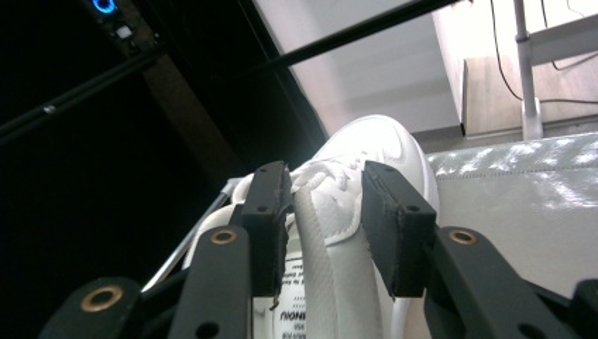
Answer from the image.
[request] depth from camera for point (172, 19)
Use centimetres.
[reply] 115 cm
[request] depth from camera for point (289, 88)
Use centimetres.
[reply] 159 cm
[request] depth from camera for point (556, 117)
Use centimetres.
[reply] 137 cm
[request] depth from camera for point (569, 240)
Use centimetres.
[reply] 16 cm
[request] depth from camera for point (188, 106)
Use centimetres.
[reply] 130 cm
